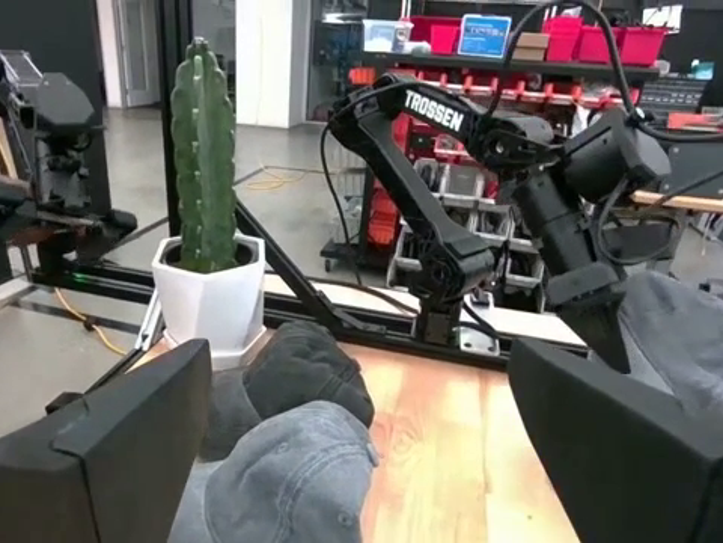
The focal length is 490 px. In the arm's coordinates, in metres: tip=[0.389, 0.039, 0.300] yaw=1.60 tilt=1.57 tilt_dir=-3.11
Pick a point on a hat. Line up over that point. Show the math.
Hat: at (282, 495)
Going straight down, the gripper lands: below the picture
Error right in the picture ≈ -0.020 m
Error up in the picture ≈ 0.143 m
Picture right, in the arm's axes = (cos(yaw), sin(yaw)) = (cos(1.60), sin(1.60)) = (-0.029, 1.000)
Picture up, in the arm's axes = (-sin(yaw), cos(yaw)) = (-1.000, -0.029)
Move = error right · picture right + error up · picture up = -0.020 · (-0.029, 1.000) + 0.143 · (-1.000, -0.029) = (-0.142, -0.024) m
Goal = tip + move = (0.389, 0.039) + (-0.142, -0.024) = (0.247, 0.015) m
Length of the move = √((-0.142)² + (-0.024)²) = 0.144 m
Lined up before moving (within 0.02 m)? 0.144 ≥ 0.02, so no
